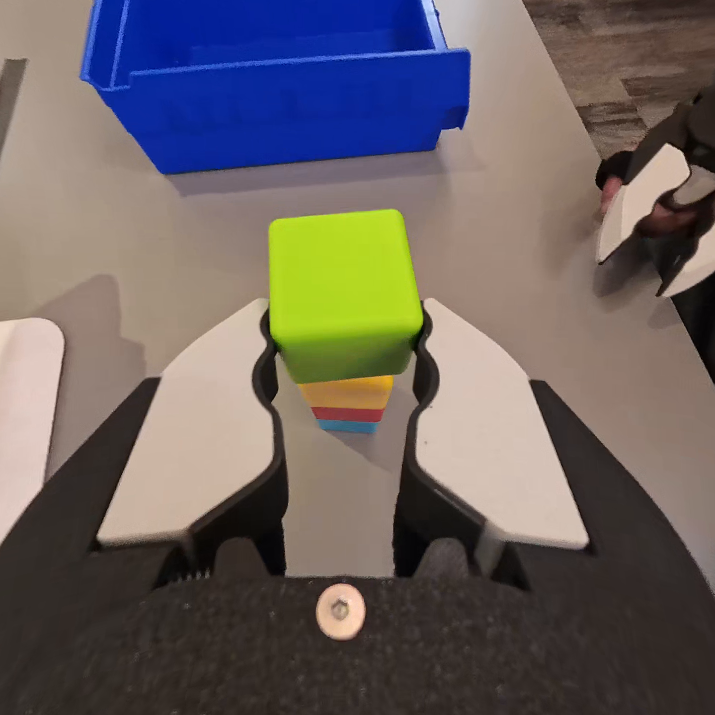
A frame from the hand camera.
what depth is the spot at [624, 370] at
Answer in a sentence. The distance between the lens and the spot at [624, 370] is 307 millimetres.
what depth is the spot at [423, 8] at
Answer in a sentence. The distance between the lens and the spot at [423, 8] is 374 millimetres.
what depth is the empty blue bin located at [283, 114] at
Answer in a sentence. The distance between the lens and the empty blue bin located at [283, 114] is 311 millimetres.
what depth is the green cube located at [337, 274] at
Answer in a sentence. The distance between the lens and the green cube located at [337, 274] is 109 millimetres.
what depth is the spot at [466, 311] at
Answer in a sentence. The distance between the lens and the spot at [466, 311] is 322 millimetres.
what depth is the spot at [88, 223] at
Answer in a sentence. The distance between the lens and the spot at [88, 223] is 347 millimetres.
